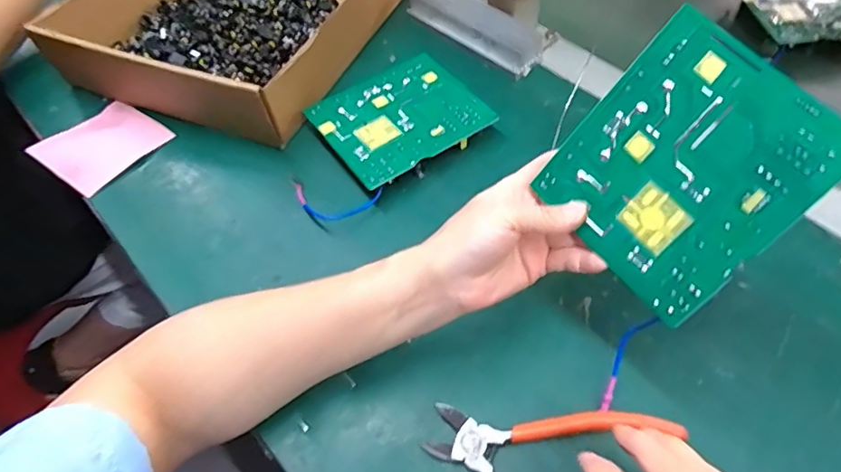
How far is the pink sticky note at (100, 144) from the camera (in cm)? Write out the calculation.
Endpoints: (26, 150), (175, 135)
True size ≈ 13.1 cm
Size in the image = √((175 − 26)² + (150 − 135)²) = 150 px
Focal length ≈ 540 px
Depth = focal length × true size / size in the image = 540 × 13.1 / 150 = 47.2 cm
